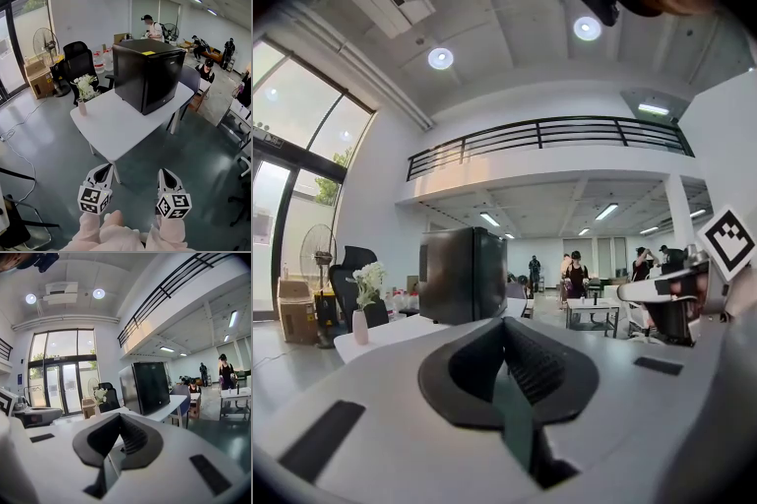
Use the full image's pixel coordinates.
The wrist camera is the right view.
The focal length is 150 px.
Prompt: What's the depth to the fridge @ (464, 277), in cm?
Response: 65.5 centimetres or so.

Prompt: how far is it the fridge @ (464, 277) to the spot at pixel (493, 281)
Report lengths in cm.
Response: Estimated: 18.7 centimetres.

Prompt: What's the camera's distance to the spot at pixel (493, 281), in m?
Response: 0.789 metres or so.

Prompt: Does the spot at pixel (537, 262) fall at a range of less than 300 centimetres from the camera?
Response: No.

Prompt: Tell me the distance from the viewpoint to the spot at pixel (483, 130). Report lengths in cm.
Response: 247.6 centimetres from the camera.

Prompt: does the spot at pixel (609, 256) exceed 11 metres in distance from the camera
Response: No.

